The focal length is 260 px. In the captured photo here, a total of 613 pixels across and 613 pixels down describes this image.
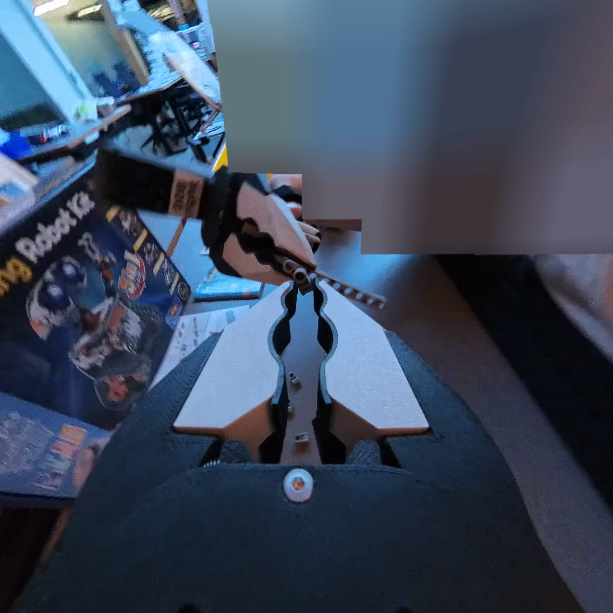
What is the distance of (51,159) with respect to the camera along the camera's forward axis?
5.892 ft

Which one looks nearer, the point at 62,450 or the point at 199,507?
the point at 199,507

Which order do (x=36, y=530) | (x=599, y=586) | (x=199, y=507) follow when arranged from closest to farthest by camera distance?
(x=199, y=507) → (x=599, y=586) → (x=36, y=530)

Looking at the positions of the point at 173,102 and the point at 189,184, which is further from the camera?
the point at 173,102

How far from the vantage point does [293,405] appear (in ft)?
0.97

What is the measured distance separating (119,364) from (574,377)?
1.533 ft

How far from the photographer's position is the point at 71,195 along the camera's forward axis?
271mm

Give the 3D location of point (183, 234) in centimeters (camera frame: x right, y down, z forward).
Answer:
(-30.1, -17.7, 63.0)

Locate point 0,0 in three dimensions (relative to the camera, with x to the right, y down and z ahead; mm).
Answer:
(-4538, -4548, 3818)

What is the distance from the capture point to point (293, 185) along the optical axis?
0.24m

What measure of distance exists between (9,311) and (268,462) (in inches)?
10.21

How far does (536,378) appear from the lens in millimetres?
246

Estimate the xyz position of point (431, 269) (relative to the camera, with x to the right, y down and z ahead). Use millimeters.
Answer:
(186, -55, 383)

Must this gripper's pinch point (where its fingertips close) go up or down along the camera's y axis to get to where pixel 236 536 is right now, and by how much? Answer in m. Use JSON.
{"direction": "down", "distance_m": 0.054}

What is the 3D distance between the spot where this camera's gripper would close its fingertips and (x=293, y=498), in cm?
11.4

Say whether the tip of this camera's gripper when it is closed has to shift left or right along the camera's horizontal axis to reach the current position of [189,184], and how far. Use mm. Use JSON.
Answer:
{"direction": "left", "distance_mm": 105}

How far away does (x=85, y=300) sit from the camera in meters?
0.27

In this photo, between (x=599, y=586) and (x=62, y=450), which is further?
(x=62, y=450)

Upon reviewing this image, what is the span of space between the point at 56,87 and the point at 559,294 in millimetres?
7240

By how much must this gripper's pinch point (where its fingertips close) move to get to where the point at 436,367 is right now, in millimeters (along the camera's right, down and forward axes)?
(146, 83, 135)

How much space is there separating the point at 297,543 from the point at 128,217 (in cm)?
41.4

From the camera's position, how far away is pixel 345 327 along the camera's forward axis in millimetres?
97

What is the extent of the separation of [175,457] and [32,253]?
28.5 cm

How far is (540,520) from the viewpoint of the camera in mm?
195

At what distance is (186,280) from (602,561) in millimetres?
586

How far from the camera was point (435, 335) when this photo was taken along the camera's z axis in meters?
0.31

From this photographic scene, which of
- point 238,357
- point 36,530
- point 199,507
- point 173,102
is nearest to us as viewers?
point 199,507
